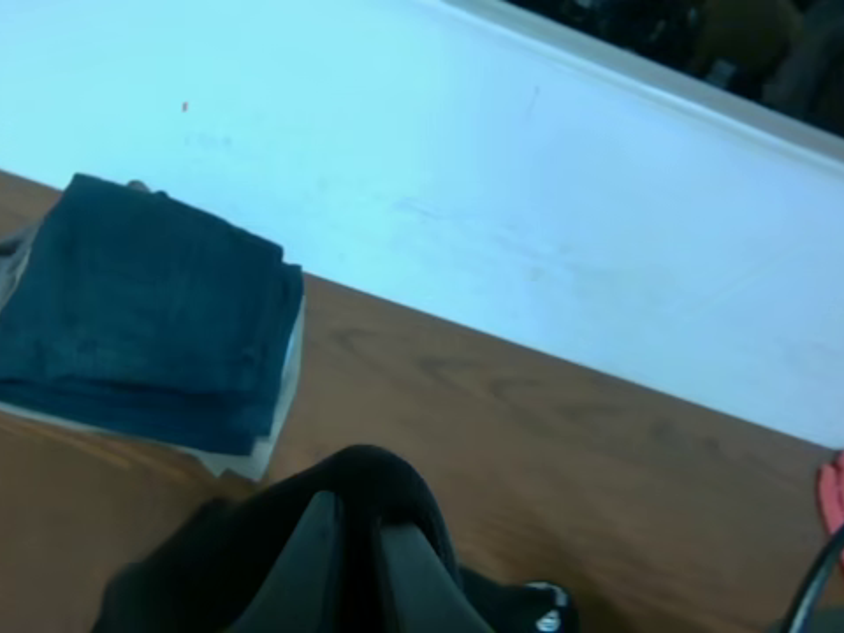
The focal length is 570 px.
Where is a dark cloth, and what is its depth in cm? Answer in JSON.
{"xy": [136, 345], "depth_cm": 49.4}
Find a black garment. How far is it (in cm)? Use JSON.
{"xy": [391, 498], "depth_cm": 8.9}
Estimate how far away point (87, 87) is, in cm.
64.5
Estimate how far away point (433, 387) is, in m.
0.683
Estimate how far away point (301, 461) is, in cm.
55.1
